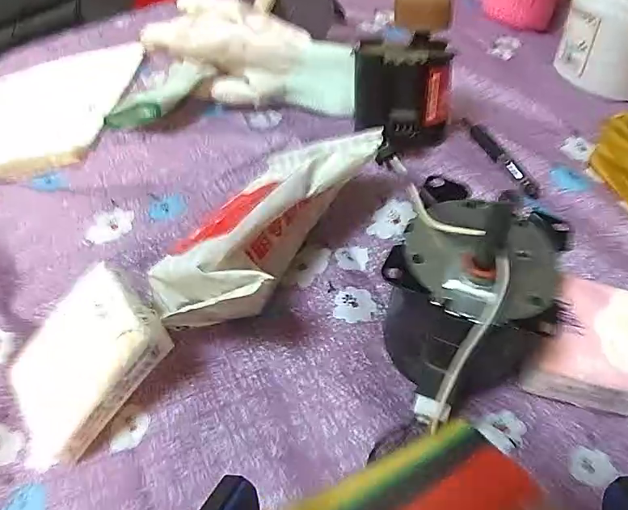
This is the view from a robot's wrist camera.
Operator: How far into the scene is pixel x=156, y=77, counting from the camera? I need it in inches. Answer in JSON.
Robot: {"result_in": 15.2}
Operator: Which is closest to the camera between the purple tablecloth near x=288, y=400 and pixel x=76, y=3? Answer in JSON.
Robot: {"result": "purple tablecloth near x=288, y=400"}
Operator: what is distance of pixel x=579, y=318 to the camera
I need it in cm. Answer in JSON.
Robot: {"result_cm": 17.9}
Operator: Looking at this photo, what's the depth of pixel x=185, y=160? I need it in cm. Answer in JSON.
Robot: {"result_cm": 29.8}
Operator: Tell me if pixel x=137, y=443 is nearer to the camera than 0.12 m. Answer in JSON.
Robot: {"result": false}
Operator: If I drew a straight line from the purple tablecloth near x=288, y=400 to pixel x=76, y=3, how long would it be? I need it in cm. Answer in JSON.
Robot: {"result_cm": 134.1}
